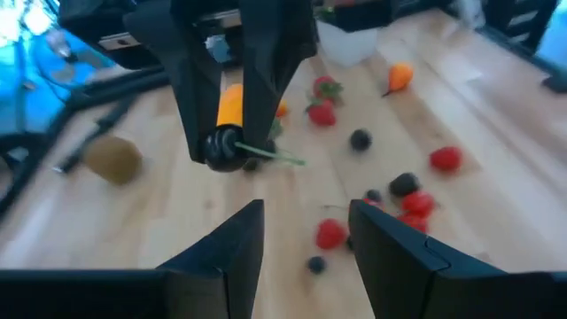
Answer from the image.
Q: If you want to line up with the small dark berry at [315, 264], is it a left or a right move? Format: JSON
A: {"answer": "right"}
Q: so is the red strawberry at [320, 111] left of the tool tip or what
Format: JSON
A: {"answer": false}
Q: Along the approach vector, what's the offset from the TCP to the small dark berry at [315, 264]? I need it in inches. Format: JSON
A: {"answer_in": 3.7}
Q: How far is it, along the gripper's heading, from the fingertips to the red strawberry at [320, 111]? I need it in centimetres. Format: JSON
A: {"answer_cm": 25.6}
